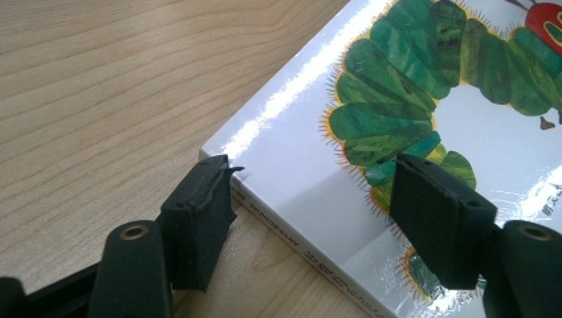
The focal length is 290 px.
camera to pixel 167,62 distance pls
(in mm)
138

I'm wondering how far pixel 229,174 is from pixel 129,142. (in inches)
2.1

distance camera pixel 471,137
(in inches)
4.4

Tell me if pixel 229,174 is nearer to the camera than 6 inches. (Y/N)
Y

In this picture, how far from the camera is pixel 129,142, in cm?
11.5

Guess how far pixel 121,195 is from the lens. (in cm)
10.5

